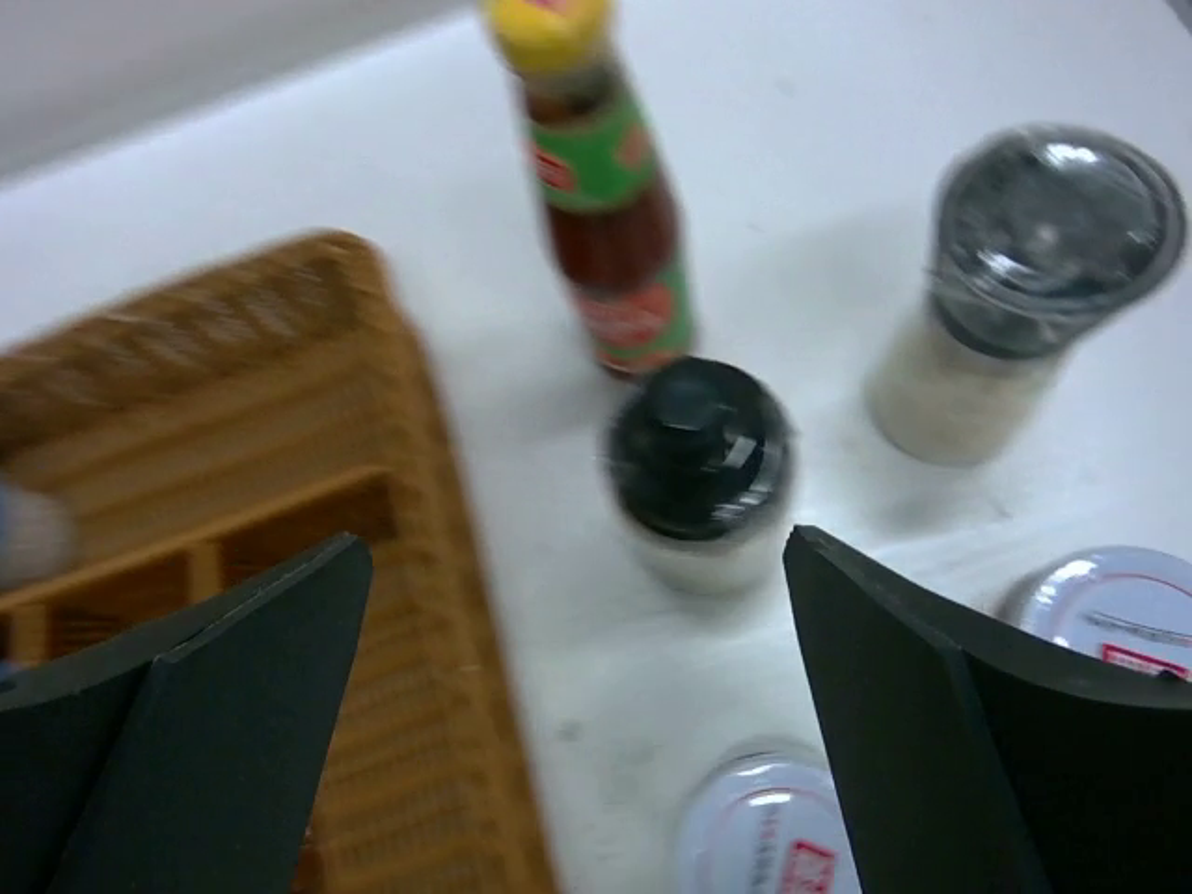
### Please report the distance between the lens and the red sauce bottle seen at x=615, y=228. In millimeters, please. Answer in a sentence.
Along the camera's viewing axis, the red sauce bottle seen at x=615, y=228 is 245 millimeters out.

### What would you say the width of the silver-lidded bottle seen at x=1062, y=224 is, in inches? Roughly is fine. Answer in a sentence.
The width across the silver-lidded bottle seen at x=1062, y=224 works out to 2 inches.

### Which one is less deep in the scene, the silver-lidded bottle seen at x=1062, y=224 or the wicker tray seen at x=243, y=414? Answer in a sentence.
In the comparison between the silver-lidded bottle seen at x=1062, y=224 and the wicker tray seen at x=243, y=414, the closer to the camera is the silver-lidded bottle.

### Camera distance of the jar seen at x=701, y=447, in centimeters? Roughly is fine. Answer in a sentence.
The jar seen at x=701, y=447 lies at roughly 20 centimeters from the camera.

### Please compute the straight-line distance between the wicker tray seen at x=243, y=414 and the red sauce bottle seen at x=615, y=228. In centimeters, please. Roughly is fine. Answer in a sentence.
Between the wicker tray seen at x=243, y=414 and the red sauce bottle seen at x=615, y=228, the distance is 24 centimeters.

